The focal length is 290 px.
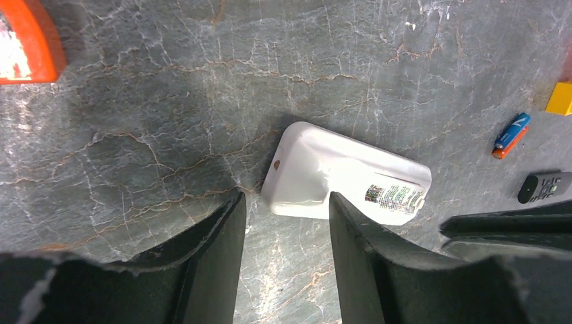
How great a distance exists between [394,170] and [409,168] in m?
0.017

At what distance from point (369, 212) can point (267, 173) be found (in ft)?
0.225

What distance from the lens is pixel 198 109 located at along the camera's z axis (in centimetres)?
12.3

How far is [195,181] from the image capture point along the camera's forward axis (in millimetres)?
135

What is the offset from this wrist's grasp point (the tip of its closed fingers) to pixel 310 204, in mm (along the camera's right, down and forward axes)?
(12, 3, 3)

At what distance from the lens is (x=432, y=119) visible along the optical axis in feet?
0.703

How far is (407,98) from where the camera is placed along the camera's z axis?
19.1 cm

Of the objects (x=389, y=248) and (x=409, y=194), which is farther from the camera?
(x=409, y=194)

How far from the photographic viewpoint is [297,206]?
14.9 cm

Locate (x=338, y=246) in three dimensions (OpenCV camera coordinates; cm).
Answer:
(1.9, 3.4, 11.7)

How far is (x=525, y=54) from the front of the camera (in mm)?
249

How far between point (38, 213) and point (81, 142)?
3.2cm

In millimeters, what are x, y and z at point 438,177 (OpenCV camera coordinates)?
(128, 12, 252)

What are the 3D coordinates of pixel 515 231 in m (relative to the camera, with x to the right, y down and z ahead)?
(0.123, 0.037, 0.157)

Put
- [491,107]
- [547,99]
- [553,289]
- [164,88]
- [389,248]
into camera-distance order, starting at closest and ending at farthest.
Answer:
1. [553,289]
2. [389,248]
3. [164,88]
4. [491,107]
5. [547,99]

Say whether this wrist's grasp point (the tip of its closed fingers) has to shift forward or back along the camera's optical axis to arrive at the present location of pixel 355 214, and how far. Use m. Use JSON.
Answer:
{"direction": "back", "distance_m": 0.040}

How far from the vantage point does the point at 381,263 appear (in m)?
0.066

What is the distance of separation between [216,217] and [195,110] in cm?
4.7

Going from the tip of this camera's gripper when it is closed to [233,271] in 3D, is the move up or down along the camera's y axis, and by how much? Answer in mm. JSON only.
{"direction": "down", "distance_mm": 24}

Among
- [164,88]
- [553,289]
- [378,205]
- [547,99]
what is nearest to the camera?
[553,289]

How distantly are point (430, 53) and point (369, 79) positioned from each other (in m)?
0.053

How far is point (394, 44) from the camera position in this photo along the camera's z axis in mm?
166

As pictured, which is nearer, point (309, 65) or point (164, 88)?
point (164, 88)

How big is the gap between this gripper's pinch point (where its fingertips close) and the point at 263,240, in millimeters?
38

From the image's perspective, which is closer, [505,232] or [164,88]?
[164,88]

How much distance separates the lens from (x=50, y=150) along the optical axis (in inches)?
4.00
